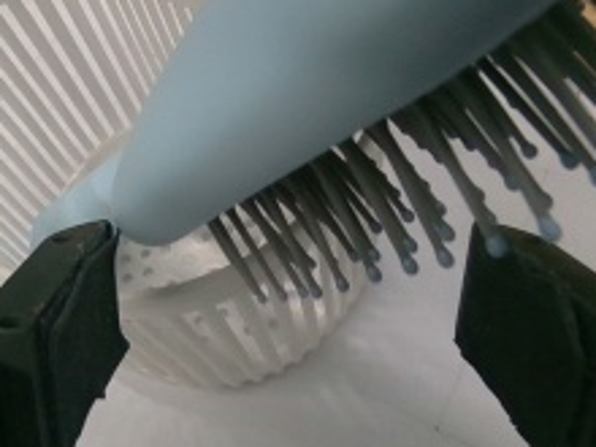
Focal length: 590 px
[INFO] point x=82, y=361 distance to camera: 8.2cm.
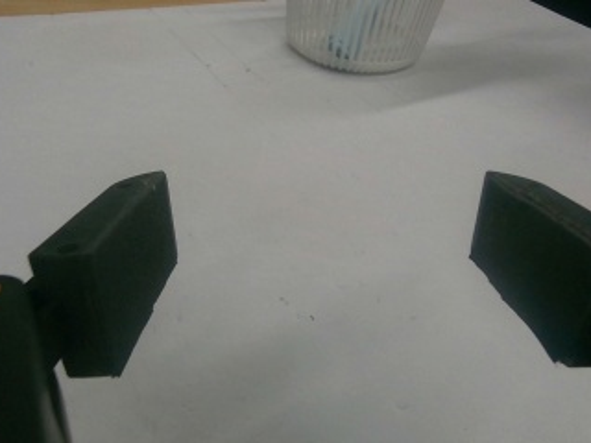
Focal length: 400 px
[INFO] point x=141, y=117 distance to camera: 24.8cm.
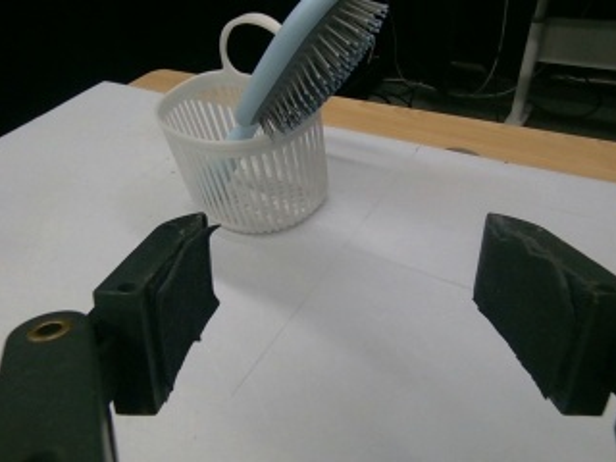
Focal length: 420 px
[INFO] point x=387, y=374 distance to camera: 24.0cm.
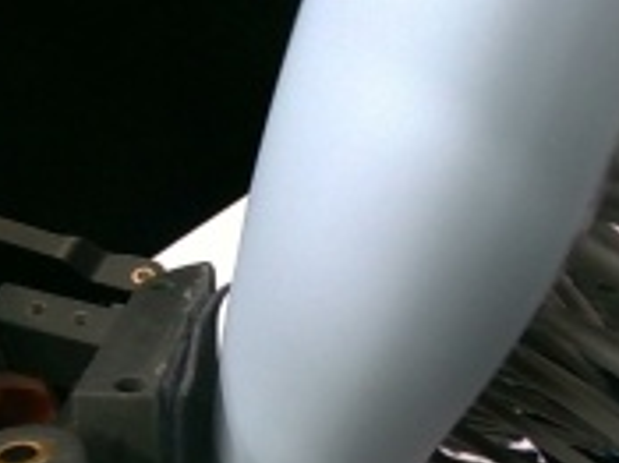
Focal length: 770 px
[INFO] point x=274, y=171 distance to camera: 6.8cm.
